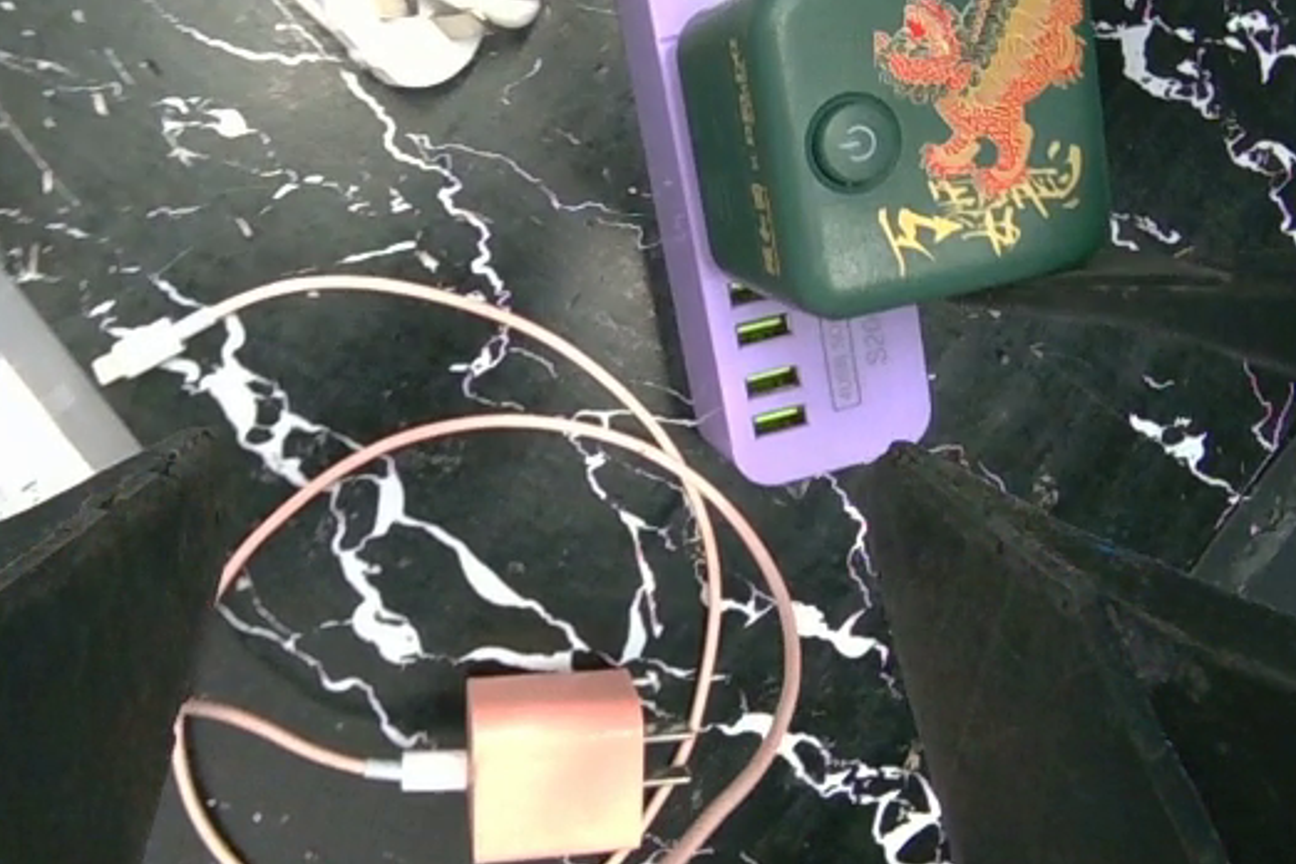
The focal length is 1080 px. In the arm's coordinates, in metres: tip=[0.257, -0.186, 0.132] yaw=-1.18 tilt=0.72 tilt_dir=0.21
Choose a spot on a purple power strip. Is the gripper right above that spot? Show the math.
Purple power strip: pixel (857, 358)
Where the gripper would land: (479, 328)
Gap right in the picture ≈ 0.082 m
Gap up in the picture ≈ -0.003 m
Picture right, in the arm's axes = (cos(yaw), sin(yaw)) = (cos(-1.18), sin(-1.18)) = (0.381, -0.925)
Picture up, in the arm's axes = (-sin(yaw), cos(yaw)) = (0.925, 0.381)
Move = gap right × picture right + gap up × picture up = 0.082 × (0.381, -0.925) + (-0.003) × (0.925, 0.381) = (0.028, -0.077) m
Target = tip + move = (0.257, -0.186) + (0.028, -0.077) = (0.285, -0.263) m
Length of the move = √(0.028² + (-0.077)²) = 0.082 m
Lined up (within 0.02 m)? 0.082 ≥ 0.02, so no
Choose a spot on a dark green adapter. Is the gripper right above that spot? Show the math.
Dark green adapter: pixel (895, 98)
Where the gripper would land: (479, 328)
Gap right in the picture ≈ 0.057 m
Gap up in the picture ≈ 0.051 m
Picture right, in the arm's axes = (cos(yaw), sin(yaw)) = (cos(-1.18), sin(-1.18)) = (0.381, -0.925)
Picture up, in the arm's axes = (-sin(yaw), cos(yaw)) = (0.925, 0.381)
Move = gap right × picture right + gap up × picture up = 0.057 × (0.381, -0.925) + 0.051 × (0.925, 0.381) = (0.069, -0.033) m
Target = tip + move = (0.257, -0.186) + (0.069, -0.033) = (0.326, -0.219) m
Length of the move = √(0.069² + (-0.033)²) = 0.076 m
Lined up (within 0.02 m)? 0.076 ≥ 0.02, so no
